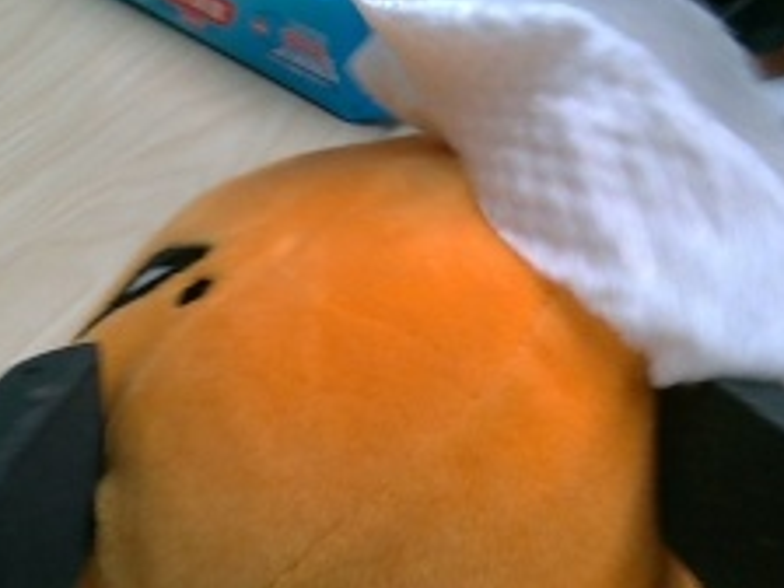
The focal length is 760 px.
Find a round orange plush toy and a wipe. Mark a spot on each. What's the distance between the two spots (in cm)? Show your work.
Round orange plush toy: at (386, 582), depth ~ 7.7 cm
Wipe: at (656, 190), depth ~ 9.7 cm
Gap in the image plane ~ 5.7 cm
Depth gap = 9.7 - 7.7 = 2.0 cm
Distance = sqrt(gap in the image plane**2 + depth gap**2) = sqrt(5.7**2 + 2.0**2) = 6.0 cm
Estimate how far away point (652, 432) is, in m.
0.088
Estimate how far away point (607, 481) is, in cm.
8.3
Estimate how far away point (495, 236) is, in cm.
8.7
